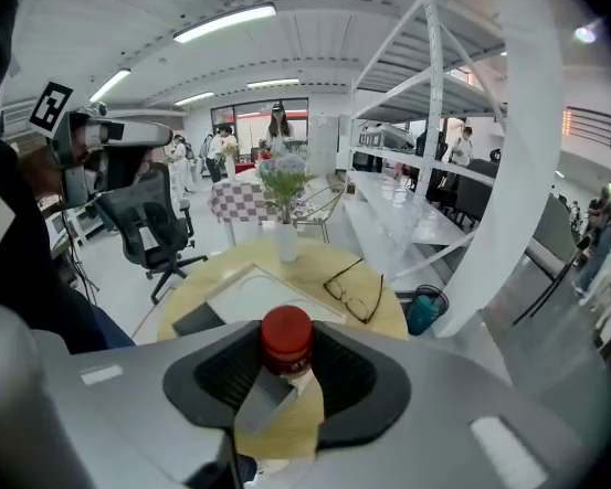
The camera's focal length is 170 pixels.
How far away does the spot at pixel column 155, row 219 sit from the point where this was shot? Report lengths in centimeters. Answer: 84.8 cm
how far apart the spot at pixel column 350, row 219 and the spot at pixel column 172, row 254
Report lengths in centimeters. Answer: 195.4 cm
Depth-wise, the spot at pixel column 350, row 219 or the spot at pixel column 172, row 254: which comes first? Answer: the spot at pixel column 172, row 254
Is the spot at pixel column 388, row 216 set back farther from the camera than the spot at pixel column 318, row 272? Reply YES or NO. Answer: YES
How far away does the spot at pixel column 375, row 220 sit from the point where this was shot? Report lengths in centimeters. Answer: 210.6 cm
Looking at this photo, what's the depth of the spot at pixel column 323, row 258? Report lengths in centimeters. Answer: 52.3 cm
